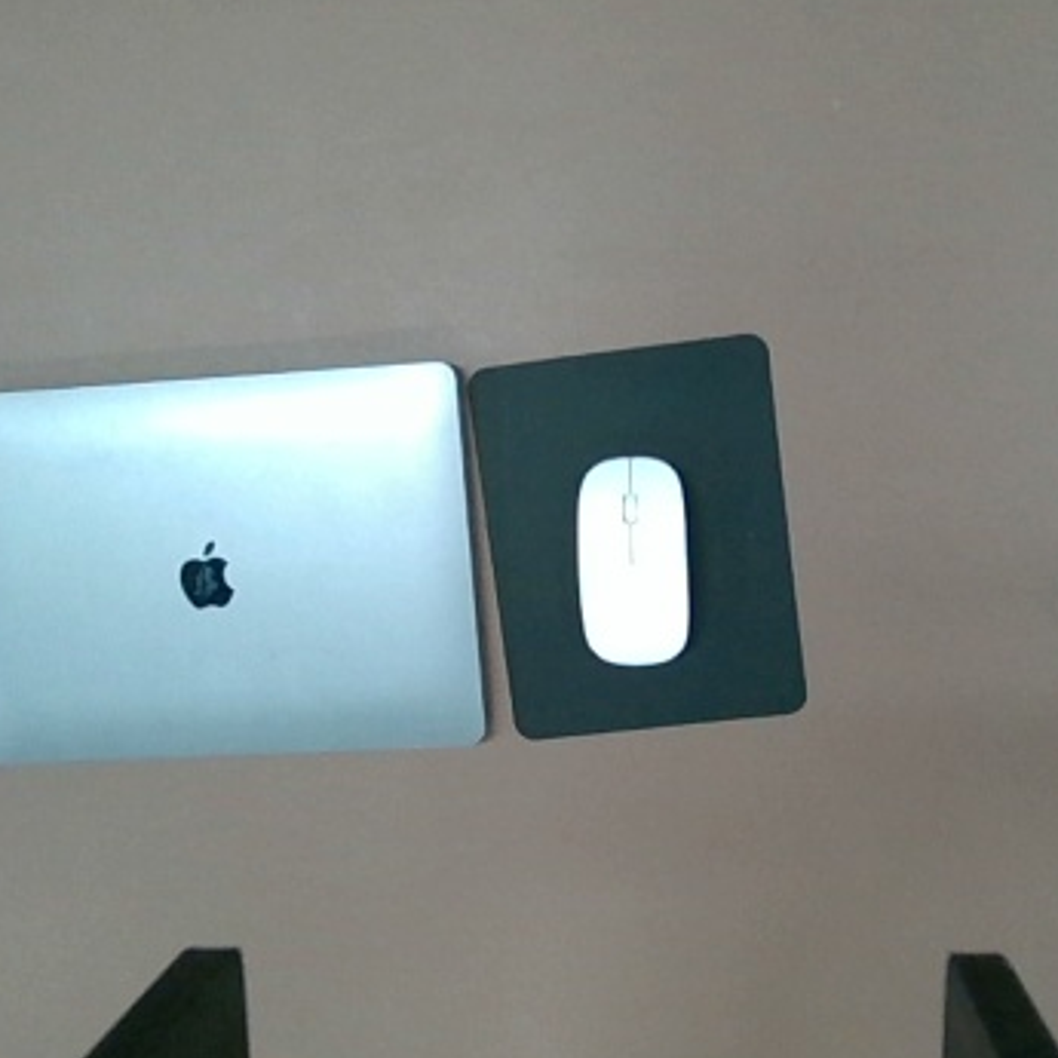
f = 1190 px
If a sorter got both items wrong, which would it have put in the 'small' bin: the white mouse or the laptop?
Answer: the laptop
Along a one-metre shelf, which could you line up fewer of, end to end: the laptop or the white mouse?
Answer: the laptop
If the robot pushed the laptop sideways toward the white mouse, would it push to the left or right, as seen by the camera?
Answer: right
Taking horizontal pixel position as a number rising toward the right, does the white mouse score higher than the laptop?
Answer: yes
